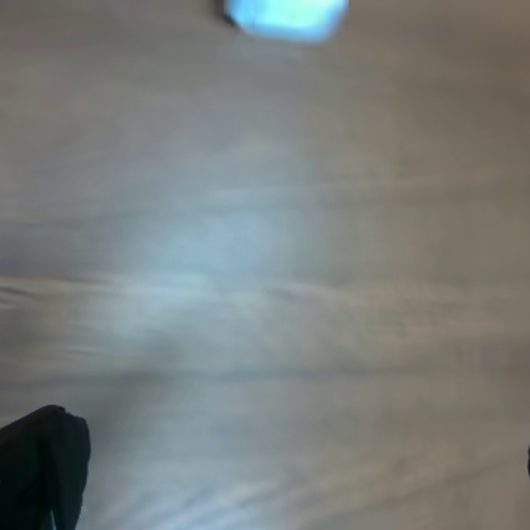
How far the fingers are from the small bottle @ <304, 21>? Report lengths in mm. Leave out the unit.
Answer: 408
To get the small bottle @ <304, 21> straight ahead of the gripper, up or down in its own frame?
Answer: up
